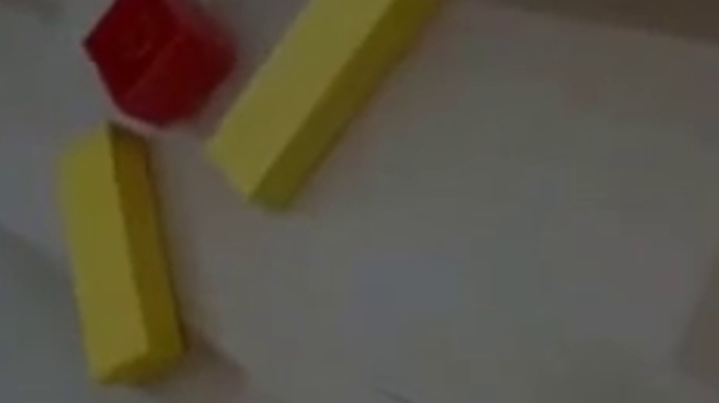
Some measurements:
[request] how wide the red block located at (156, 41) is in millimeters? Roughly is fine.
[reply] 38 millimetres.
